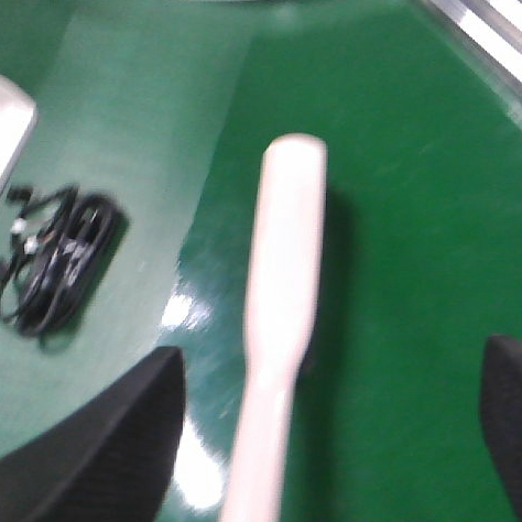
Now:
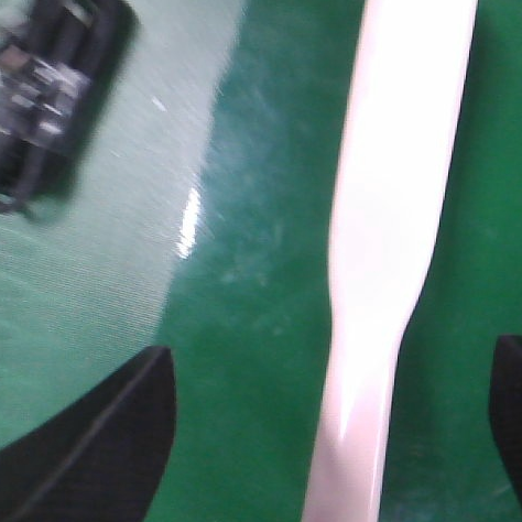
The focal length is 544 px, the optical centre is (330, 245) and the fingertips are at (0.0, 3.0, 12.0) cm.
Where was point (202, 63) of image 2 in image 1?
[169, 239]
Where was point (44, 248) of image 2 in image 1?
[53, 369]
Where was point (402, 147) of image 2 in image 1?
[287, 254]
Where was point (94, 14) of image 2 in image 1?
[101, 215]
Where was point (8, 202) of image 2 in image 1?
[37, 329]
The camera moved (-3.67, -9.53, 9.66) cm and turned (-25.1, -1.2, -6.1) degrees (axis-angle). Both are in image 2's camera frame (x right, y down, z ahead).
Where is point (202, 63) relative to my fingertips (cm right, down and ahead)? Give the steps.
Match in image 1: (169, 239)
Lens distortion: small
Without the rotation = (169, 239) rotated by (25.1, 1.2, 6.1) degrees = (179, -35)
Disparity in y = -35 − 63 = -98 px
Pixels from centre = -35 − 245 = -280 px
Depth = (focal length × move down − pixels from centre × move ahead) ÷ disparity = (544 × (-9.53) − (-280) × 9.66) ÷ (-98) = (-5184.32 − (-2704.8)) ÷ (-98) = -2479.52 ÷ (-98) = 25.3 cm
Right of the camera = (x − centre x) × depth ÷ focal length = (202 − 330) × 25.3 ÷ 544 = -6.0 cm
Down from the camera = (y − centre y) × depth ÷ focal length = (63 − 245) × 25.3 ÷ 544 = -8.5 cm
From the fingertips = (right, down, depth) − fingertips = (-6.0, -8.5, 25.3) − (0.0, 3.0, 12.0) = (-6.0, -11.5, 13.3) cm
If I closed now, would that point be between the fingertips? no
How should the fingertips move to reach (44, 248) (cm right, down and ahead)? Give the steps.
Match in image 1: (53, 369)
Lens distortion: small
Without the rotation = (53, 369) rotated by (25.1, 1.2, 6.1) degrees = (66, 97)
Disparity in y = 97 − 248 = -151 px
Pixels from centre = 97 − 245 = -148 px
Depth = (focal length × move down − pixels from centre × move ahead) ÷ disparity = (544 × (-9.53) − (-148) × 9.66) ÷ (-151) = (-5184.32 − (-1429.68)) ÷ (-151) = -3754.64 ÷ (-151) = 24.9 cm
Right of the camera = (x − centre x) × depth ÷ focal length = (44 − 330) × 24.9 ÷ 544 = -13.1 cm
Down from the camera = (y − centre y) × depth ÷ focal length = (248 − 245) × 24.9 ÷ 544 = 0.1 cm
From the fingertips = (right, down, depth) − fingertips = (-13.1, 0.1, 24.9) − (0.0, 3.0, 12.0) = (-13.1, -2.9, 12.9) cm
If I closed now, would that point be between the fingertips? no
